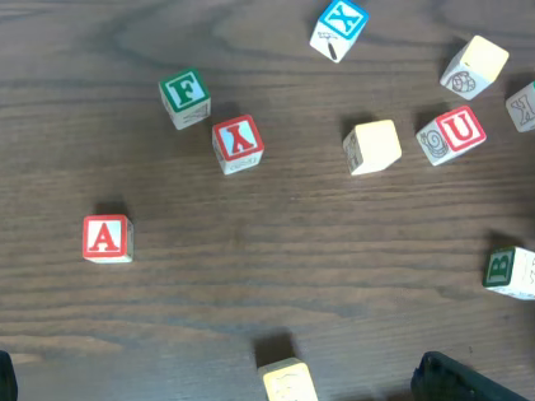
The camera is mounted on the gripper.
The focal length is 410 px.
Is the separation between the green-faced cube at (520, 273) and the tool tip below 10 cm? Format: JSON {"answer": false}
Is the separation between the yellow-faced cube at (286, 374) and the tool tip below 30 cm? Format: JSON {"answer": true}
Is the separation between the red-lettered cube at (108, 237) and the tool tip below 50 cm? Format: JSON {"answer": true}
